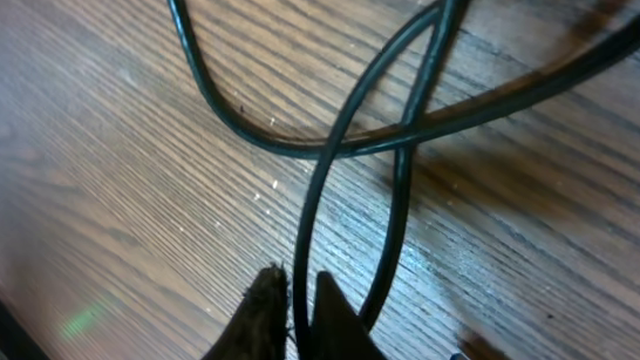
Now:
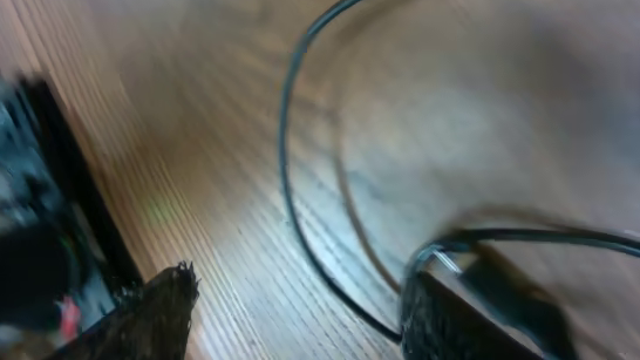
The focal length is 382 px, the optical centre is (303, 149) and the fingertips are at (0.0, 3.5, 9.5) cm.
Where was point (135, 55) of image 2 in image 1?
out of view
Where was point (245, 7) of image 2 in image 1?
[3, 133]
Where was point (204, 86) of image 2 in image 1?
[18, 205]
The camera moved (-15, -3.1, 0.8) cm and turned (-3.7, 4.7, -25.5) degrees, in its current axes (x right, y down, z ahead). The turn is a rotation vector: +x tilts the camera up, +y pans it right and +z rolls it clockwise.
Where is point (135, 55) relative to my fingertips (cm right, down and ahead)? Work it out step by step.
Same point in image 1: out of view, so can't triangulate
Depth ≈ 26.6 cm
Right of the camera = (x - centre x) * depth / focal length = (135 - 303) * 26.6 / 382 = -11.7 cm
Down from the camera = (y - centre y) * depth / focal length = (55 - 149) * 26.6 / 382 = -6.5 cm
Offset = (right, down, depth) - fingertips = (-11.7, -6.5, 26.6) - (0.0, 3.5, 9.5) = (-11.7, -10.0, 17.1) cm
If I closed now, would that point be between the fingertips? no
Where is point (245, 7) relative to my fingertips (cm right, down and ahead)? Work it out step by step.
Same point in image 1: (3, 133)
Lens distortion: small
Without the rotation = (3, 133) rotated by (3.7, -4.7, 25.5) degrees = (-10, -39)
Parallax in x = -10 - 245 = -255 px
Pixels from centre = -10 - 303 = -313 px
Depth = (focal length * move right - pixels from centre * move ahead) / parallax = (382 * (-15) - (-313) * 0.8) / (-255) = (-5730 - (-250.4)) / (-255) = -5479.6 / (-255) = 21.5 cm
Right of the camera = (x - centre x) * depth / focal length = (245 - 303) * 21.5 / 382 = -3.3 cm
Down from the camera = (y - centre y) * depth / focal length = (7 - 149) * 21.5 / 382 = -8.0 cm
Offset = (right, down, depth) - fingertips = (-3.3, -8.0, 21.5) - (0.0, 3.5, 9.5) = (-3.3, -11.5, 12.0) cm
If I closed now, would that point be between the fingertips? no
